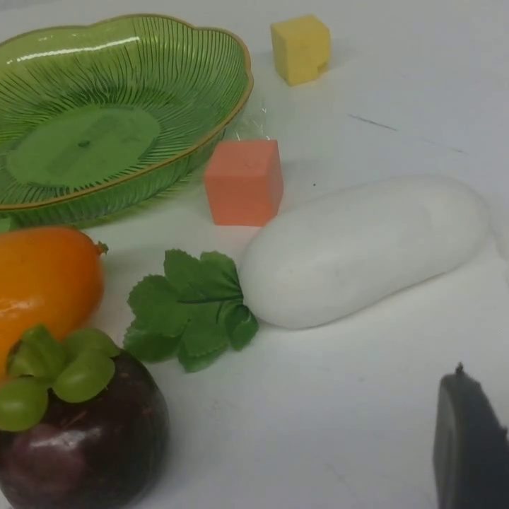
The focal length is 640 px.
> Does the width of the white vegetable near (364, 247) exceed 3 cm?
Yes.
